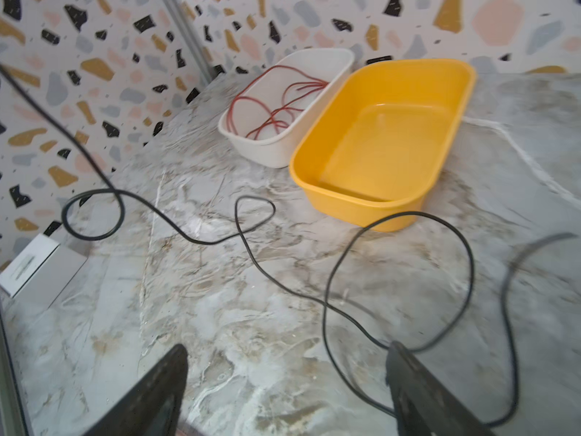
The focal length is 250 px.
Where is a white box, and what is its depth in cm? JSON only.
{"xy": [35, 279], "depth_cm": 38.4}
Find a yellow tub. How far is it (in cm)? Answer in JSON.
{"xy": [369, 156], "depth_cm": 35.3}
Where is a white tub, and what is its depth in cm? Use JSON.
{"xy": [327, 64], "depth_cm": 46.4}
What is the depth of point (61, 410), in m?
0.292
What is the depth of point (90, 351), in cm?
32.7
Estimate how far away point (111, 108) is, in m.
0.617
